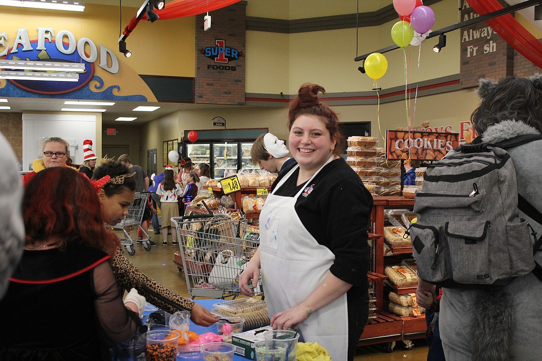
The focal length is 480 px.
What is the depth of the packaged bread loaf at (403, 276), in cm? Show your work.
Edges: (386, 275), (417, 275)
Real size ≈ 26.8 cm
Apparent size = 417 − 386 = 31 px
Distance = focal length × real size ÷ apparent size = 480 × 26.8 ÷ 31 = 415.0 cm
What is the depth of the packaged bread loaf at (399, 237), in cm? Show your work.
Edges: (384, 236), (409, 237)
Real size ≈ 22.7 cm
Apparent size = √((409 − 384)² + (237 − 236)²) = 25 px
Distance = focal length × real size ÷ apparent size = 480 × 22.7 ÷ 25 = 435.8 cm
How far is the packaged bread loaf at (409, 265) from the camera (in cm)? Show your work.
Edges: (400, 262), (416, 273)
Real size ≈ 18.2 cm
Apparent size = √((416 − 400)² + (273 − 262)²) = 19 px
Distance = focal length × real size ÷ apparent size = 480 × 18.2 ÷ 19 = 459.8 cm
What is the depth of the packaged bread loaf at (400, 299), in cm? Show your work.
Edges: (389, 299), (415, 301)
Real size ≈ 22.6 cm
Apparent size = √((415 − 389)² + (301 − 299)²) = 26 px
Distance = focal length × real size ÷ apparent size = 480 × 22.6 ÷ 26 = 417.2 cm
